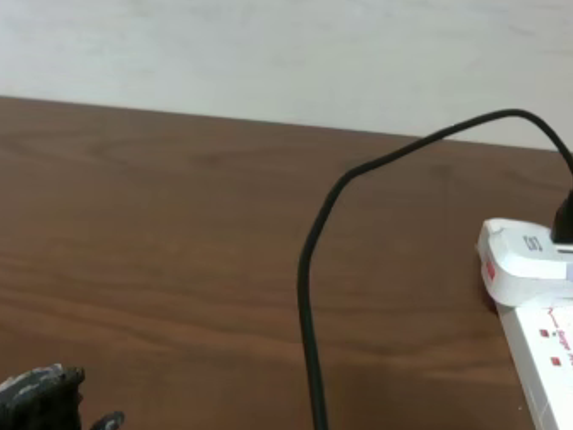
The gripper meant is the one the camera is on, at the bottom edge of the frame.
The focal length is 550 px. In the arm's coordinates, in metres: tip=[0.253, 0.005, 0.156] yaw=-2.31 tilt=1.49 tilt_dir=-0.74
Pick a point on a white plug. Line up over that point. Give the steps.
White plug: at (539, 274)
Spot straight below the gripper: below the picture
Gap right in the picture ~ 0.130 m
Gap up in the picture ~ 0.212 m
Picture right, in the arm's axes = (cos(yaw), sin(yaw)) = (cos(-2.31), sin(-2.31)) = (-0.674, -0.739)
Picture up, in the arm's axes = (-sin(yaw), cos(yaw)) = (0.739, -0.674)
Move = gap right * picture right + gap up * picture up = 0.130 * (-0.674, -0.739) + 0.212 * (0.739, -0.674) = (0.069, -0.239) m
Goal = tip + move = (0.253, 0.005) + (0.069, -0.239) = (0.322, -0.234) m
Length of the move = sqrt(0.069**2 + (-0.239)**2) = 0.249 m
Lined up before the move (within 0.02 m)? 0.249 >= 0.02, so no
